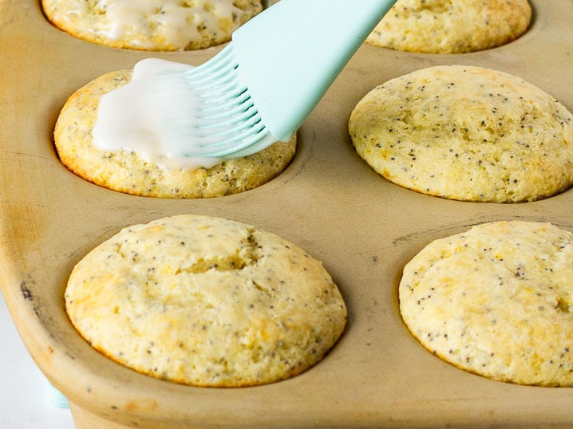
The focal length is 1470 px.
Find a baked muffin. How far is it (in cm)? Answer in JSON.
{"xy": [205, 303], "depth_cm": 38.4}
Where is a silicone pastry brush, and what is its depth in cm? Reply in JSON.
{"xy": [298, 47], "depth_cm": 42.9}
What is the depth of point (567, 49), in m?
0.52
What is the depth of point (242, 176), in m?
0.44
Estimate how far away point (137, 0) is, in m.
0.50
